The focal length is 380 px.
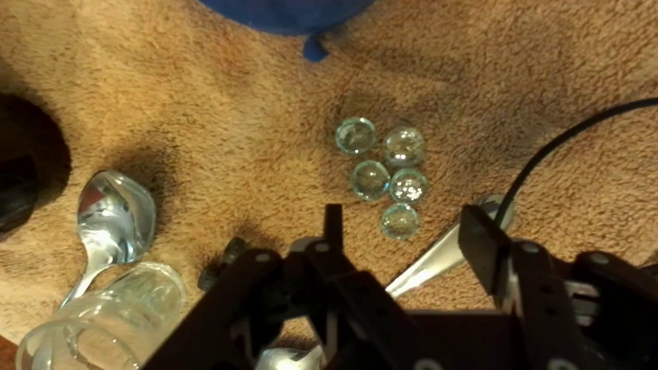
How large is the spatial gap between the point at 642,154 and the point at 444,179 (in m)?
0.091

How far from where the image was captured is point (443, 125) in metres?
0.177

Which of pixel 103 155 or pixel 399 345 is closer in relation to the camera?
pixel 399 345

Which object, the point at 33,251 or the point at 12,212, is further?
the point at 33,251

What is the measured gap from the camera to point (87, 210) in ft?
0.574

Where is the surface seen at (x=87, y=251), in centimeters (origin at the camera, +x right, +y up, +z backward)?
(-13.0, -3.4, -20.0)

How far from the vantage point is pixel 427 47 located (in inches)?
6.58

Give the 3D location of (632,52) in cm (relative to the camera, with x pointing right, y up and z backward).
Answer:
(13.0, 5.8, -16.3)

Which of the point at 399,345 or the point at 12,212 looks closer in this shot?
the point at 399,345

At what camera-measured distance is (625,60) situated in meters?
0.164

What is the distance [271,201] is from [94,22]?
0.370 ft

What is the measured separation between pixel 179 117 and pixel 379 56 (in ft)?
0.321

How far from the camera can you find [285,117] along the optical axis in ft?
0.578

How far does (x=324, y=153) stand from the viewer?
0.182 m

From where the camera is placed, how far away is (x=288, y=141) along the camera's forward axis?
18.0cm

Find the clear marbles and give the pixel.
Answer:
(378,180)

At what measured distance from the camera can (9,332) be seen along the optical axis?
8.69 inches

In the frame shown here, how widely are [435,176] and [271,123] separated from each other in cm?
8.3
